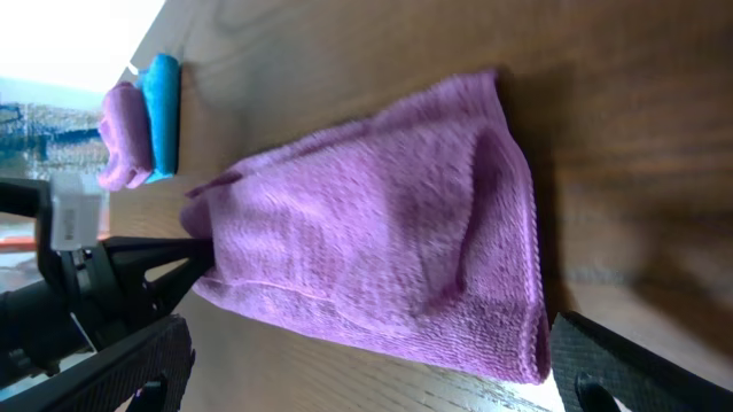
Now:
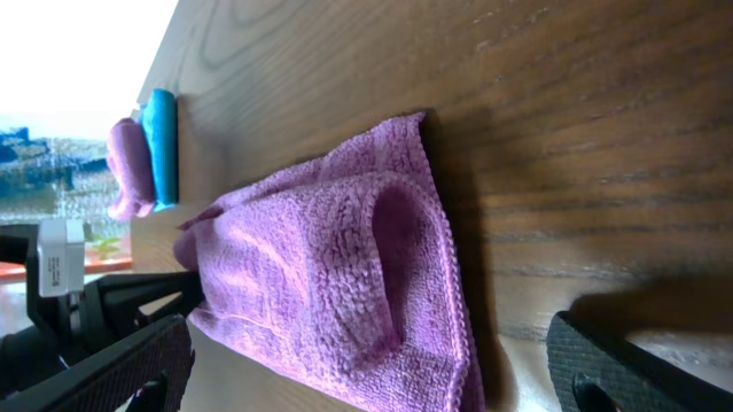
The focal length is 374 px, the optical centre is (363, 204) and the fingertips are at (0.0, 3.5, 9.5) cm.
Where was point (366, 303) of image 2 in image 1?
[447, 244]
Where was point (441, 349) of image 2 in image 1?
[509, 294]
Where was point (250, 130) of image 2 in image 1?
[276, 94]
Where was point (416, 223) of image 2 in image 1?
[493, 172]
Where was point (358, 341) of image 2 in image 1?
[431, 284]
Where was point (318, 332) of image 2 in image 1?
[395, 272]
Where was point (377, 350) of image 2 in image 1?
[441, 298]
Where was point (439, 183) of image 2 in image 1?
[516, 137]
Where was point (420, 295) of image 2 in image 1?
[489, 244]
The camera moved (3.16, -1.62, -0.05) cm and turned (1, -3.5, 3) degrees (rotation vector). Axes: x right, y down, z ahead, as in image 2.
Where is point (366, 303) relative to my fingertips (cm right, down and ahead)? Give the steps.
Same point in image 1: (447, 244)
Lens distortion: small
Without the rotation = (447, 244) rotated by (-1, 3.5, -3) degrees = (474, 246)
Disparity in x = 474 - 366 = 108 px
Pixels from centre = 474 - 363 = 111 px
Depth = (focal length * move right - pixels from centre * move ahead) / disparity = (374 * 3.16 - 111 * (-0.05)) / 108 = (1181.84 - (-5.55)) / 108 = 1187.39 / 108 = 11.0 cm
Right of the camera = (x - centre x) * depth / focal length = (366 - 363) * 11.0 / 374 = 0.1 cm
Down from the camera = (y - centre y) * depth / focal length = (303 - 204) * 11.0 / 374 = 2.9 cm
Offset = (right, down, depth) - fingertips = (0.1, 2.9, 11.0) - (0.0, 3.5, 9.5) = (0.1, -0.6, 1.5) cm
Between the fingers? no
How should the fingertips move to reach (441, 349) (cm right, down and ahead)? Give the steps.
Same point in image 1: (509, 294)
Lens distortion: small
Without the rotation = (509, 294) rotated by (-1, 3.5, -3) degrees = (542, 295)
Disparity in x = 542 - 441 = 101 px
Pixels from centre = 542 - 363 = 179 px
Depth = (focal length * move right - pixels from centre * move ahead) / disparity = (374 * 3.16 - 179 * (-0.05)) / 101 = (1181.84 - (-8.95)) / 101 = 1190.79 / 101 = 11.8 cm
Right of the camera = (x - centre x) * depth / focal length = (441 - 363) * 11.8 / 374 = 2.5 cm
Down from the camera = (y - centre y) * depth / focal length = (349 - 204) * 11.8 / 374 = 4.6 cm
Offset = (right, down, depth) - fingertips = (2.5, 4.6, 11.8) - (0.0, 3.5, 9.5) = (2.5, 1.1, 2.3) cm
Between the fingers? no
